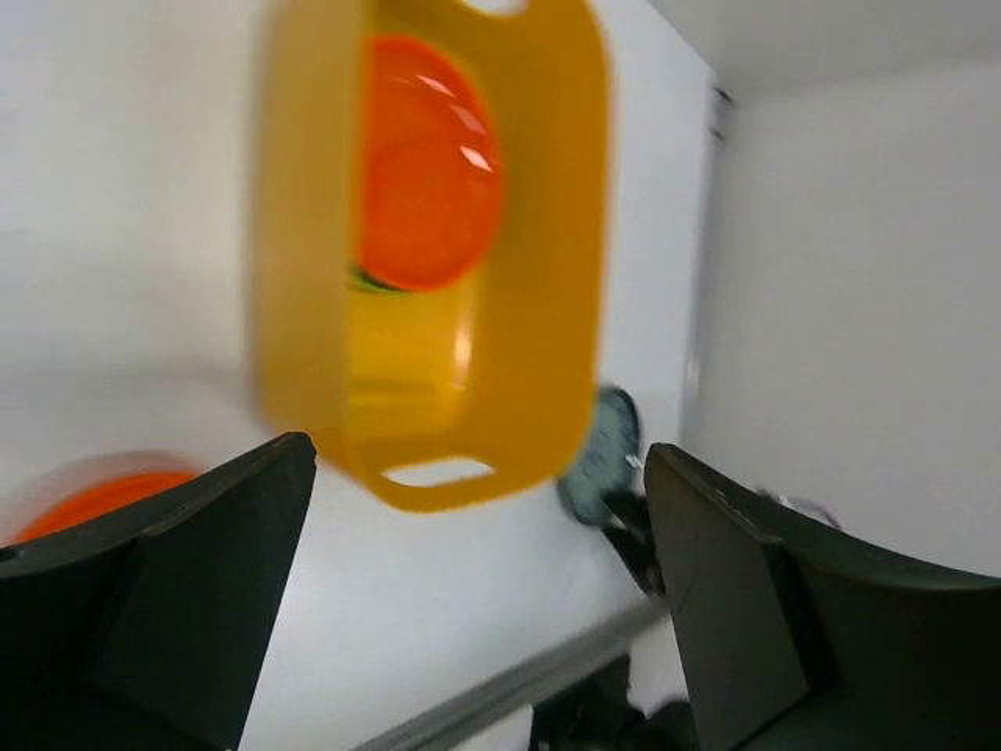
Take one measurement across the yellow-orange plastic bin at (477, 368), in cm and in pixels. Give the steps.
True size ≈ 22.6 cm
Edge pixels: (257, 248), (601, 259)
Size in the image = √((601 − 257)² + (259 − 248)²) = 344 px
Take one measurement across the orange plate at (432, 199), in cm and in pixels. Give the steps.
True size ≈ 14.6 cm
Edge pixels: (426, 289), (438, 53)
Size in the image = √((438 − 426)² + (289 − 53)²) = 236 px
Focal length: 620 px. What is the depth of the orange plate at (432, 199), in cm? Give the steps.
Distance from the camera = focal length × true size / size in the image = 620 × 14.6 / 236 = 38.4 cm
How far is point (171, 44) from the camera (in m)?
0.313
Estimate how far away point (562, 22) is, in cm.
39.9
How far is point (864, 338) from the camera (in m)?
0.764
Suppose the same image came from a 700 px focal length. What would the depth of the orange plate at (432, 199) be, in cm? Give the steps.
Distance from the camera = focal length × true size / size in the image = 700 × 14.6 / 236 = 43.3 cm
